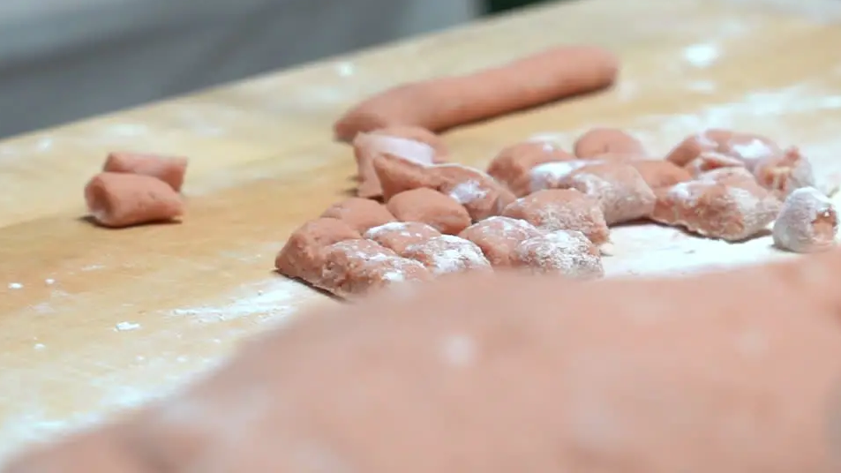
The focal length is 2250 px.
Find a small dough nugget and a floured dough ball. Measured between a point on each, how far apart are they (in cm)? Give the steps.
Small dough nugget: at (444, 182), depth ≈ 56.8 cm
Floured dough ball: at (716, 210), depth ≈ 54.6 cm
Gap in the image plane ≈ 6.6 cm
Depth gap = 56.8 - 54.6 = 2.2 cm
Total distance = √(gap in the image plane² + depth gap²) = √(6.6² + 2.2²) = 7.0 cm
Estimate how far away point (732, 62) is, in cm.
69.2
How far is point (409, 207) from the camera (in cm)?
55.4
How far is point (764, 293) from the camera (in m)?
0.401
